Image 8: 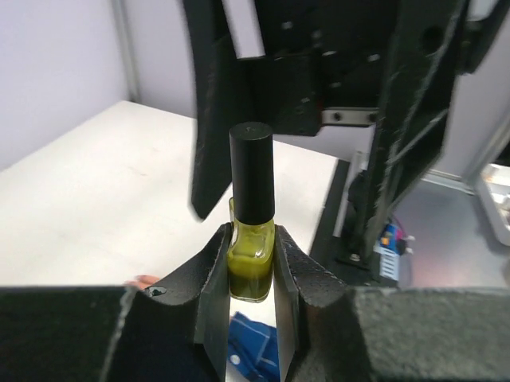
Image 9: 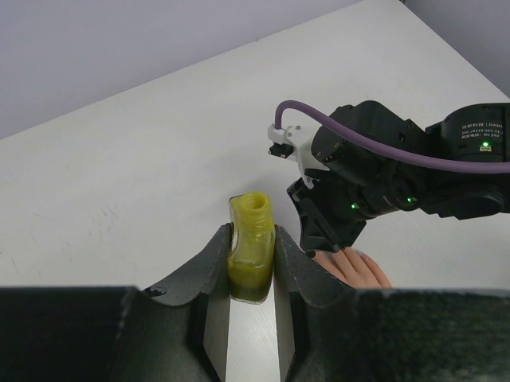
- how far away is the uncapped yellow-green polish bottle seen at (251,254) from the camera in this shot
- 12 cm
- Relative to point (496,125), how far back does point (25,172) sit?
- 30 cm
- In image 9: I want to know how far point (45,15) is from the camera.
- 45 cm
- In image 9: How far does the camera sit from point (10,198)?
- 51 cm
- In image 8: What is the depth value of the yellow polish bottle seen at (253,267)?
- 11 cm
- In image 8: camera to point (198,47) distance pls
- 16 cm
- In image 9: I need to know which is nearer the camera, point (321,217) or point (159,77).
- point (321,217)
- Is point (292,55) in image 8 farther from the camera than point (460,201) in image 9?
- no
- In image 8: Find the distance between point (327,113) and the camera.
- 18 cm
